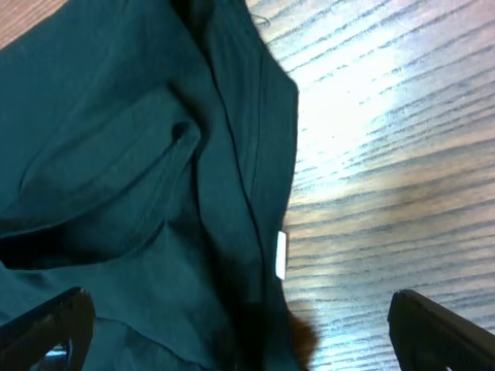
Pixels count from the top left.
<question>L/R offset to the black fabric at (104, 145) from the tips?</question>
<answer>left: 8.5 cm</answer>
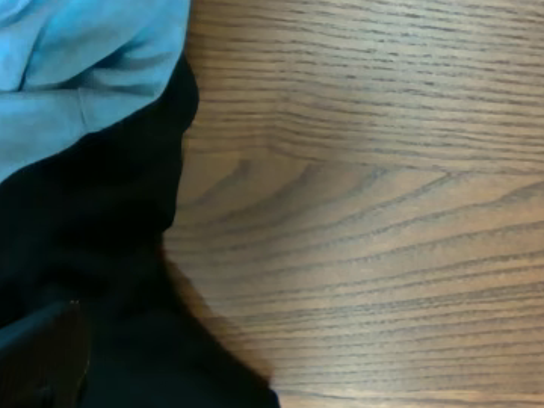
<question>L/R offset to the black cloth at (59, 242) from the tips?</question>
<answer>left: 10.6 cm</answer>
